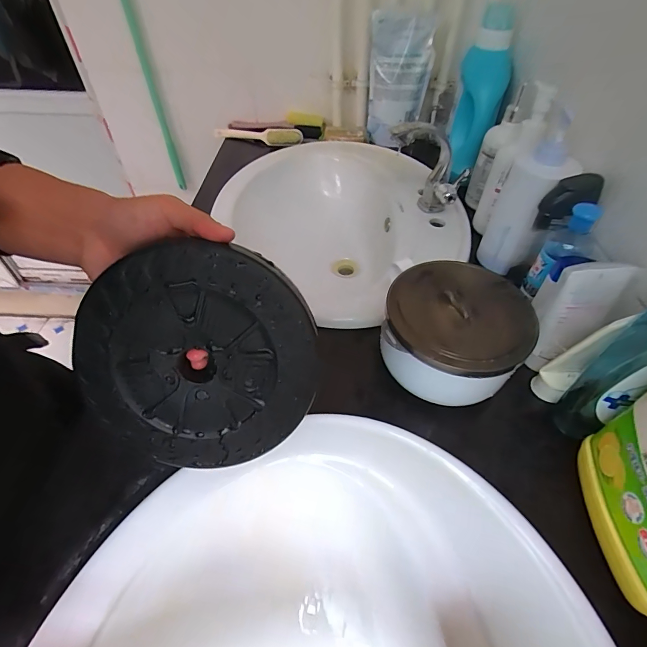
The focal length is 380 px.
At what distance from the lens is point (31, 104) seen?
1116mm

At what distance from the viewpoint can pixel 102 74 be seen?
90.9cm

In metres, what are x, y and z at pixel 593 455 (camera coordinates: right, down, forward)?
(0.248, 0.121, 0.347)

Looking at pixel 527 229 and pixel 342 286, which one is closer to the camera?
pixel 527 229

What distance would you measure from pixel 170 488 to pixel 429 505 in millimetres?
249

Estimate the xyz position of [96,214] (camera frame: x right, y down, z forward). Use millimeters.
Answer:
(-172, -83, 285)

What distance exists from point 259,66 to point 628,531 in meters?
1.116

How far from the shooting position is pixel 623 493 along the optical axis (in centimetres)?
30.4

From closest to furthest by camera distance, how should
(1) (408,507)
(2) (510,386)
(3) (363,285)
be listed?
(1) (408,507), (2) (510,386), (3) (363,285)

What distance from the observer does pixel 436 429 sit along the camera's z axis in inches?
16.75

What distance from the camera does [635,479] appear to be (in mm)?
294

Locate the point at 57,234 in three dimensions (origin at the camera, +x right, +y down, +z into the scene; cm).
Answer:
(-20.5, -6.8, 28.9)

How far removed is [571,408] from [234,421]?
366 millimetres

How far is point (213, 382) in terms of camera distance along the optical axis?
0.958 ft

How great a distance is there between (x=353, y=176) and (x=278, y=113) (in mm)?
341

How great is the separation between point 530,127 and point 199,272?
0.508 meters

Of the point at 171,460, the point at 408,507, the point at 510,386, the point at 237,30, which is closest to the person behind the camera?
the point at 171,460

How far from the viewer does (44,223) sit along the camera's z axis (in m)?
0.287

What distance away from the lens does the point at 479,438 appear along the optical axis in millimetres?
419

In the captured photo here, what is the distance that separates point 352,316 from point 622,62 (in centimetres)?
37.7

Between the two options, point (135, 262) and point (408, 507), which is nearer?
point (135, 262)

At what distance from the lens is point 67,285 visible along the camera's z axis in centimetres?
159.0
